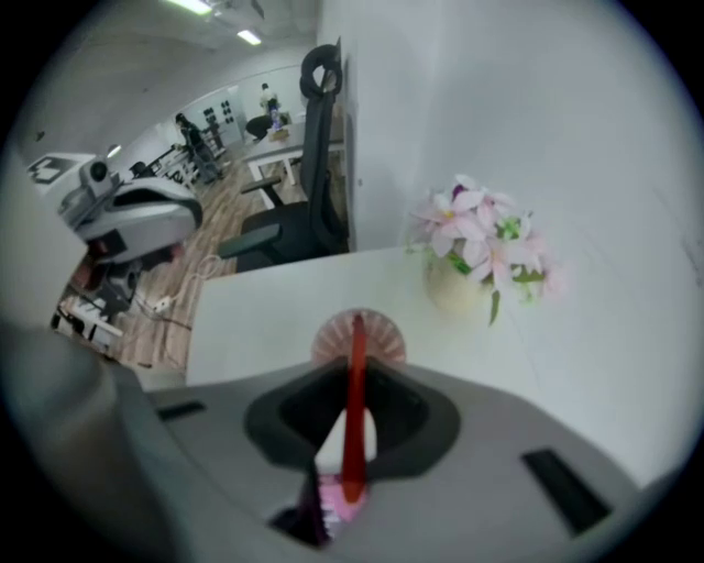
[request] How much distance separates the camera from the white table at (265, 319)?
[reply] 259 millimeters
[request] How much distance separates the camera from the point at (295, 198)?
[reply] 1751 millimeters
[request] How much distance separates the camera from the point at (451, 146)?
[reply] 293 millimeters
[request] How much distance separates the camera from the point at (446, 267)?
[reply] 212 millimeters
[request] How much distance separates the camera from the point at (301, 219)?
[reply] 831 millimeters
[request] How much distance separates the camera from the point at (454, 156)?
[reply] 295 millimeters
